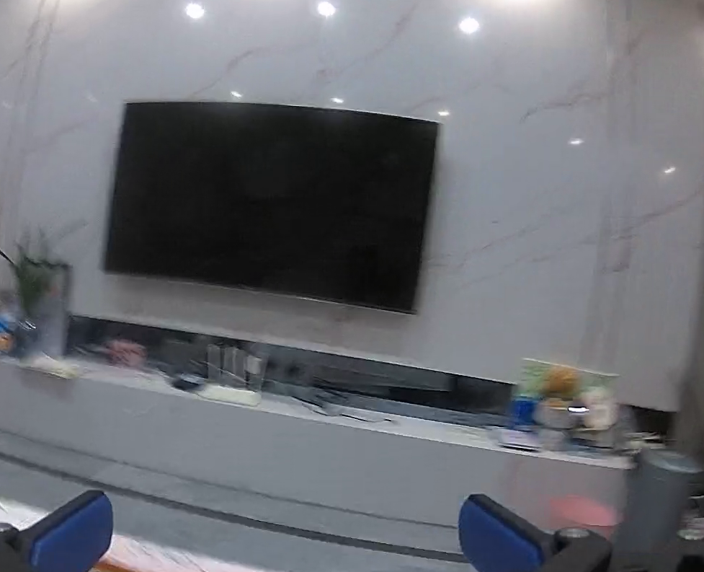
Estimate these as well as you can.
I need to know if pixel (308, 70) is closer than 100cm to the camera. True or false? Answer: False.
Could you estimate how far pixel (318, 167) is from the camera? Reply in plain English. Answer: Roughly 181cm.
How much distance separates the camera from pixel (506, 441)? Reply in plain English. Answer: Roughly 172cm.
